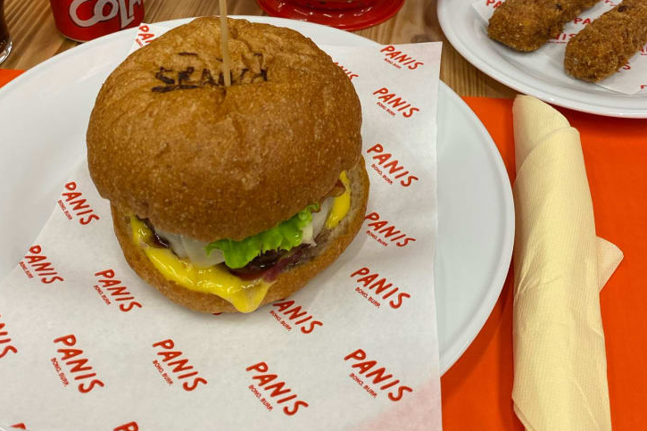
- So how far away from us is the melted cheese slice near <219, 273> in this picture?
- Approximately 18.1 inches.
